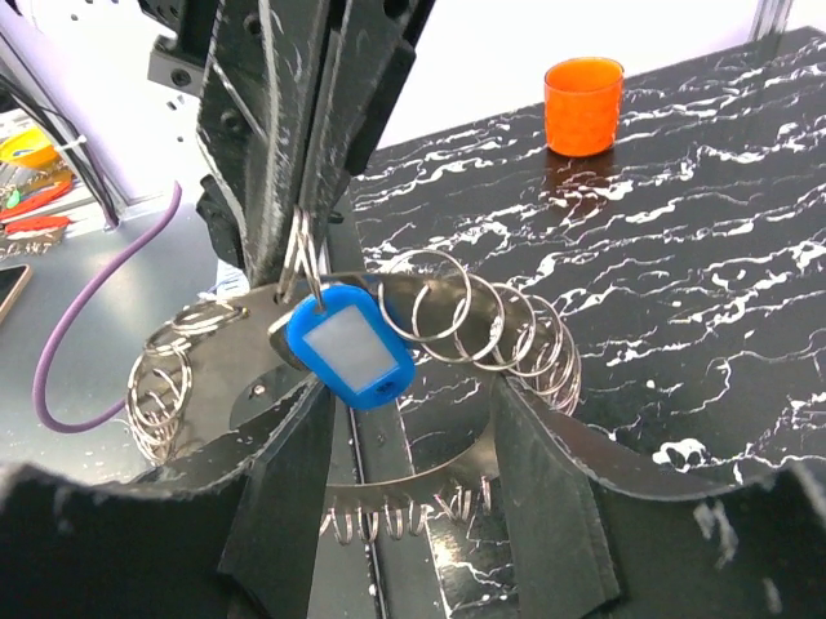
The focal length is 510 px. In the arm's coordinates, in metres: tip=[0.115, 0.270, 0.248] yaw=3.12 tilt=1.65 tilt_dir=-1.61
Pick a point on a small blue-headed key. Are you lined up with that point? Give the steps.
Small blue-headed key: at (346, 346)
Spot straight below the gripper: (412, 380)
Gap right in the image ≈ -0.009 m
Gap up in the image ≈ -0.014 m, ignoring height (the point only appears above the landing spot because of the viewpoint)
Image right, in the arm's axes = (cos(yaw), sin(yaw)) = (cos(3.12), sin(3.12)) = (-1.000, 0.022)
Image up, in the arm's axes = (-sin(yaw), cos(yaw)) = (-0.022, -1.000)
Move = gap right × image right + gap up × image up = -0.009 × (-1.000, 0.022) + (-0.014) × (-0.022, -1.000) = (0.009, 0.014) m
Target = tip + move = (0.115, 0.270) + (0.009, 0.014) = (0.124, 0.284) m
Distance to move = √(0.009² + 0.014²) = 0.017 m
Lined up (within 0.02 m)? 0.017 < 0.02, so yes
